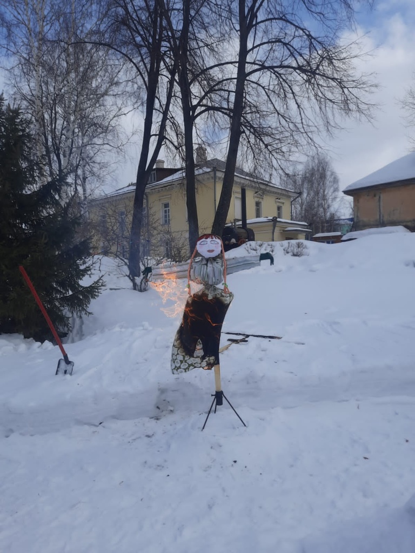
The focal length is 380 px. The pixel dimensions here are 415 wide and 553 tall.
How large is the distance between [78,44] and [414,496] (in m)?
13.5

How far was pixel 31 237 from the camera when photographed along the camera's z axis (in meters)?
6.70

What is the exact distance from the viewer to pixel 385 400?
13.5 ft

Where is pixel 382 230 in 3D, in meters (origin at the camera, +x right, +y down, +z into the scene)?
(7.61, -1.99, 16.44)

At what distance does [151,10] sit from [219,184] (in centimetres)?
1426

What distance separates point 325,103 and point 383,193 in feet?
29.9

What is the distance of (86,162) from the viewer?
1742 centimetres

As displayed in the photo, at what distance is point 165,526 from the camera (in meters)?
2.57

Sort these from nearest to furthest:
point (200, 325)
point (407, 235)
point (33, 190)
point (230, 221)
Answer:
point (200, 325) < point (33, 190) < point (407, 235) < point (230, 221)

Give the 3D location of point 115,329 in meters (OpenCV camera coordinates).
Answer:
(-1.62, 0.93, 6.64)

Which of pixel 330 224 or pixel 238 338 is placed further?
pixel 330 224

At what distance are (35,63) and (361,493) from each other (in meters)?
15.4

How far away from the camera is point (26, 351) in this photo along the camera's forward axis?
6.09 meters

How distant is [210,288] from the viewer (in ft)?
12.9

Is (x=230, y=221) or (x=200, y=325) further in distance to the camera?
(x=230, y=221)

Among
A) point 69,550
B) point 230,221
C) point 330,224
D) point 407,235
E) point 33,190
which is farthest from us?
point 330,224

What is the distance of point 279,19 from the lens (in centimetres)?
1116

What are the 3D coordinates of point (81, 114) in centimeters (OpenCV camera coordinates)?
(-505, -649, 1510)

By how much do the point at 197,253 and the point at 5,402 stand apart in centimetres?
275

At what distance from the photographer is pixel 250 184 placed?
66.4ft

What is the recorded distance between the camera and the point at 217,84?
39.2ft

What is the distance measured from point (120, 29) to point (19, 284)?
30.3ft
